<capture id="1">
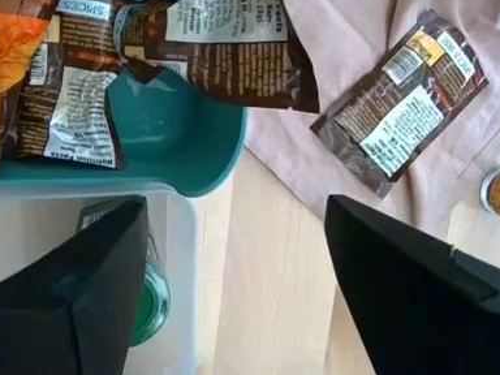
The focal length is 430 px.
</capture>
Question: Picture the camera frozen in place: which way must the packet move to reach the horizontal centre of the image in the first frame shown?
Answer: Left.

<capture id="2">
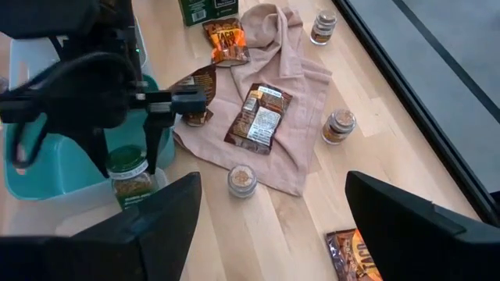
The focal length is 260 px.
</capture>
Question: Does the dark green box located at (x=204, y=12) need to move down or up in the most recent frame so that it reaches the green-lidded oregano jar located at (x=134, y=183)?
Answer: Down.

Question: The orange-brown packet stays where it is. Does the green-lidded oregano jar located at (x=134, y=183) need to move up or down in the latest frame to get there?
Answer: Up.

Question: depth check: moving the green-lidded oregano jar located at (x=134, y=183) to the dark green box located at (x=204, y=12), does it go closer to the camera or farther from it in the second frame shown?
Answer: Farther.

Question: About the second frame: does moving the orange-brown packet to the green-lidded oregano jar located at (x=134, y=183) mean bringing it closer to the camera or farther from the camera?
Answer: Closer.

